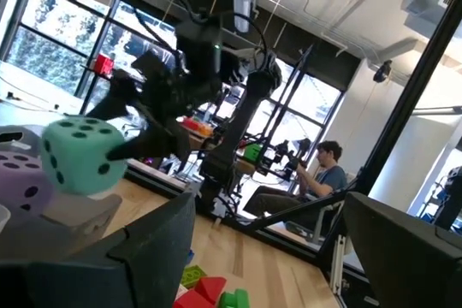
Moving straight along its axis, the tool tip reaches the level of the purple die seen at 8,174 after 22 centimeters.
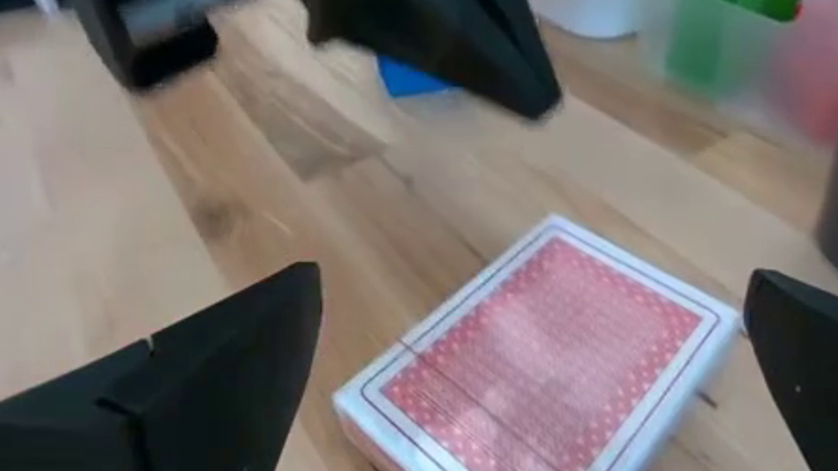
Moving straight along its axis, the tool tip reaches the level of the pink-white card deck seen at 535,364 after 4 centimeters.
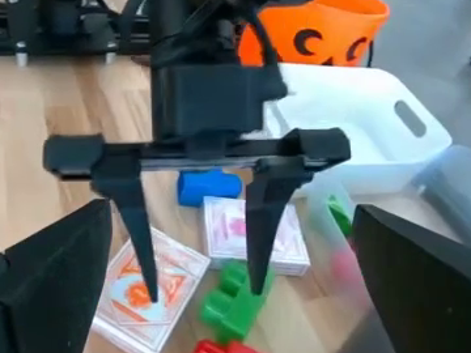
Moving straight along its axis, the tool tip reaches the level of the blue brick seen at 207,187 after 26 centimeters.
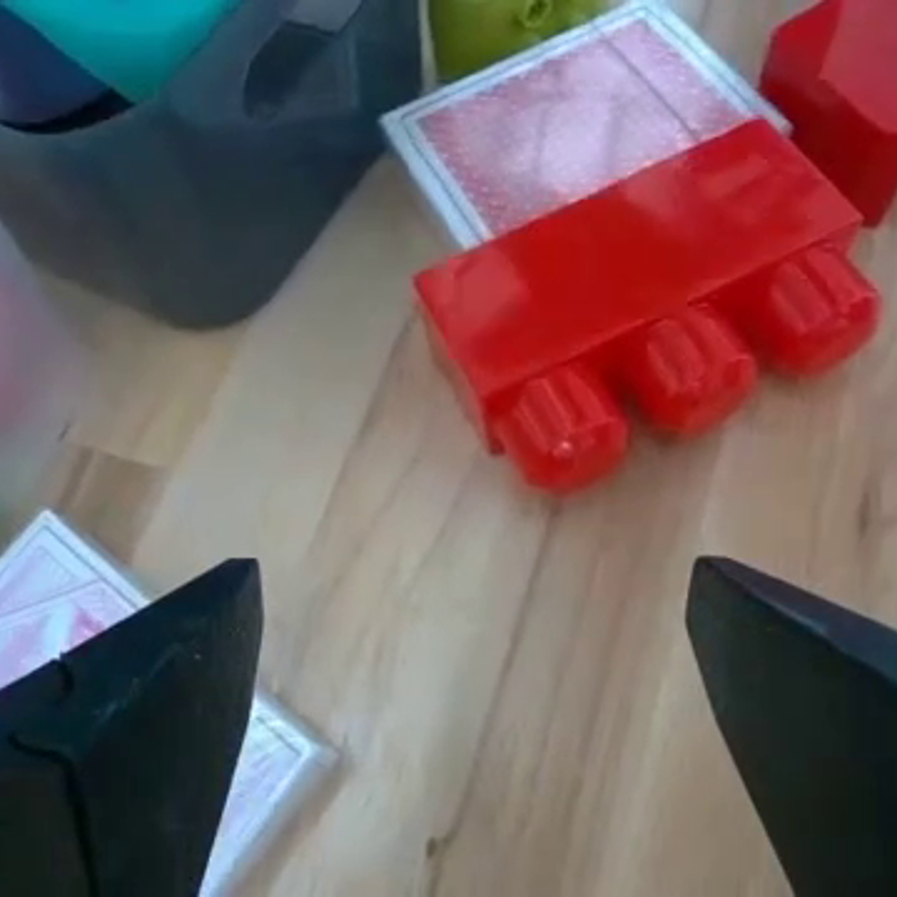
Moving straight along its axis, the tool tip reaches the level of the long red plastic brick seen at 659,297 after 8 centimeters.
